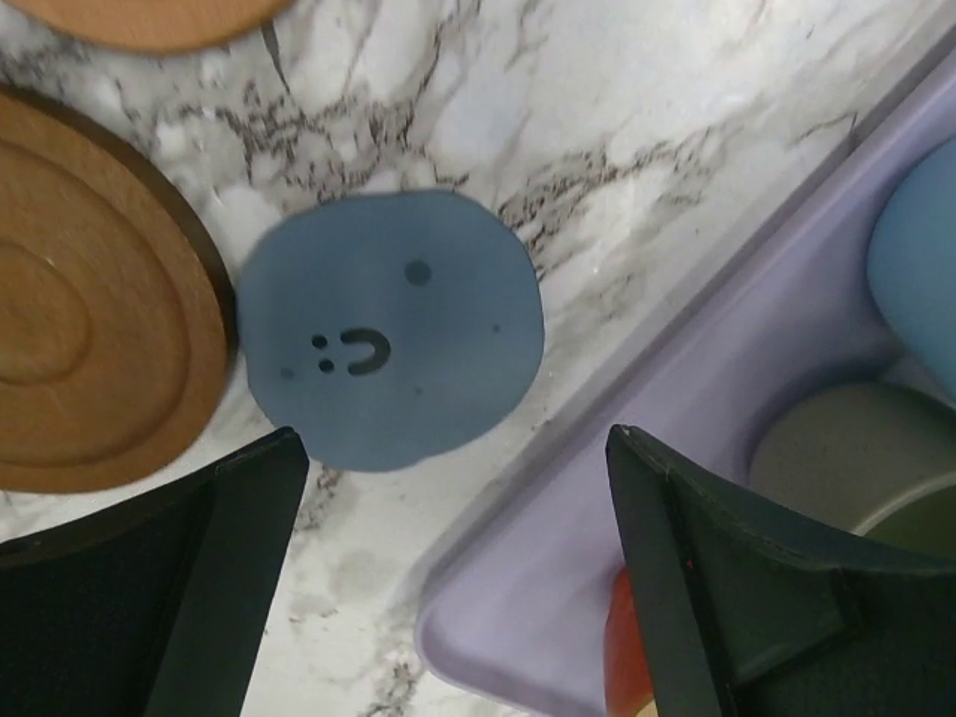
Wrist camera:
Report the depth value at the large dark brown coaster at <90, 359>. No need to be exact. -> about 15 centimeters
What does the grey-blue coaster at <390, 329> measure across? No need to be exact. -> about 8 centimeters
